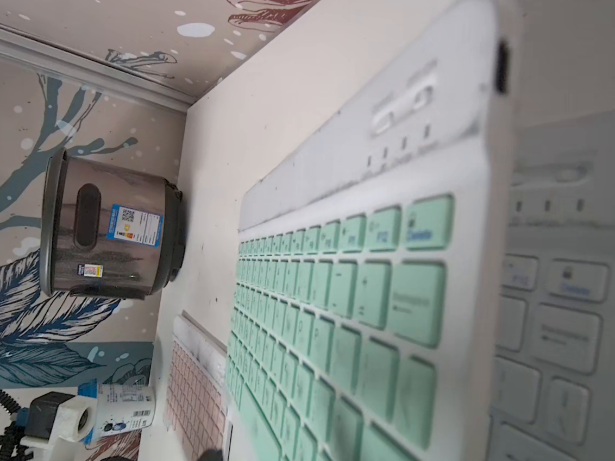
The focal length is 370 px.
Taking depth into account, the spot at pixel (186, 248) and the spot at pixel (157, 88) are 305 mm apart.
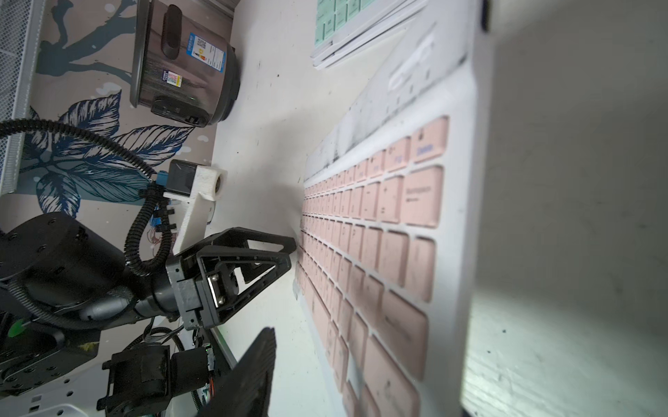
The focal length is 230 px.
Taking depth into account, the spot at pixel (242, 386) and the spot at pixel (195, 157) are 717 mm apart.
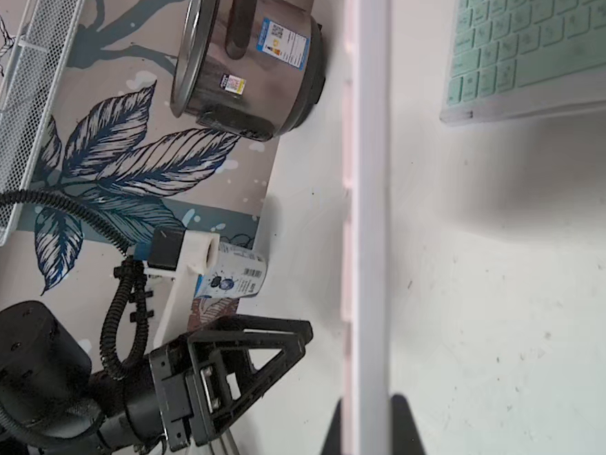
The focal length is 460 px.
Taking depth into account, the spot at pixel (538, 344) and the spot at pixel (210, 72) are 466 mm apart.
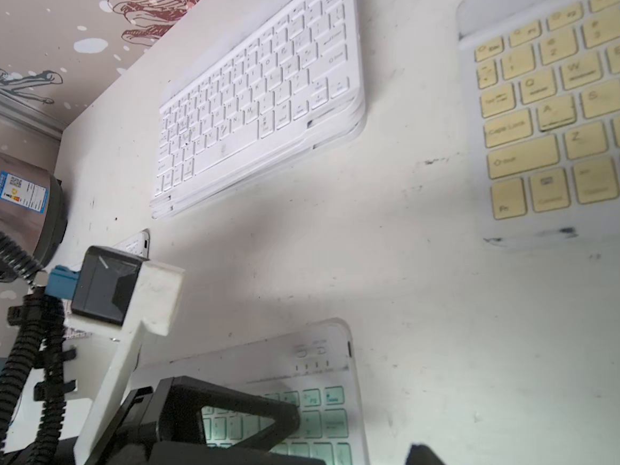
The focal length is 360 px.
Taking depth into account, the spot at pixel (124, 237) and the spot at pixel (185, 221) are 128 mm apart.
